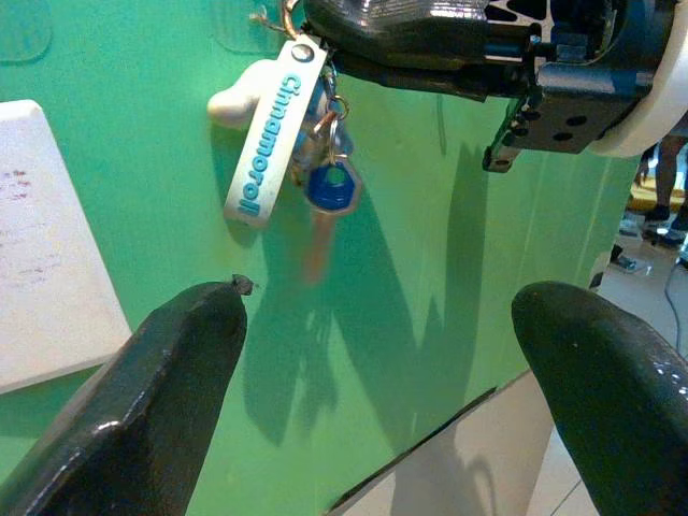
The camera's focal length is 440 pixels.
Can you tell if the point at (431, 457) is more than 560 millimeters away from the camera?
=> No.
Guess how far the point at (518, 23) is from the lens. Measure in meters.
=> 0.115 meters.
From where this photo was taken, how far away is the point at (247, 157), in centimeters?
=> 12.4 centimeters.
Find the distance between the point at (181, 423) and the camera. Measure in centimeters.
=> 6.8 centimeters.
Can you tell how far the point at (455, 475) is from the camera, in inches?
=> 15.8 inches.
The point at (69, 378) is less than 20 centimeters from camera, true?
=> Yes.
